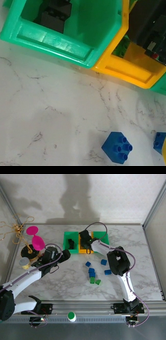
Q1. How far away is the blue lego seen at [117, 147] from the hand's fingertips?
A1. about 19.8 cm

